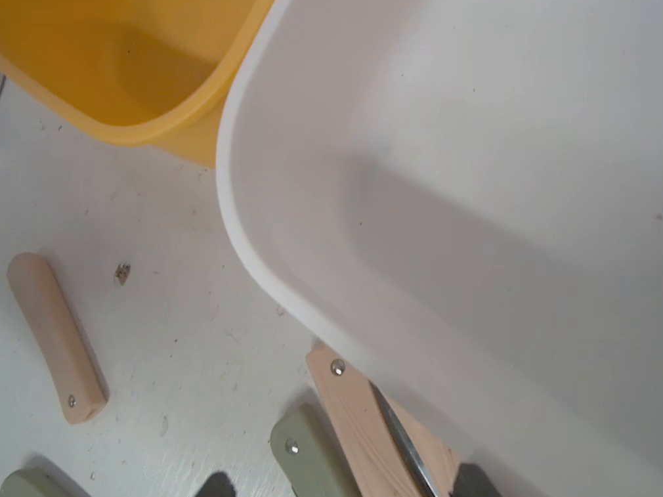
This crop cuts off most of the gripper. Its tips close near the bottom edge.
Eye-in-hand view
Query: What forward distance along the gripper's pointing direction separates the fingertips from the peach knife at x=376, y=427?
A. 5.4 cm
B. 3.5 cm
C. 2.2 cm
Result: A
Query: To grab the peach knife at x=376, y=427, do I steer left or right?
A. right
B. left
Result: A
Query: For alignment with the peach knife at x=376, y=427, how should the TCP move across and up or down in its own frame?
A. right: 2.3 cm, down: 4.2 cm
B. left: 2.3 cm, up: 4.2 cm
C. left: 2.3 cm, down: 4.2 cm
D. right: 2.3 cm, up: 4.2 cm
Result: A
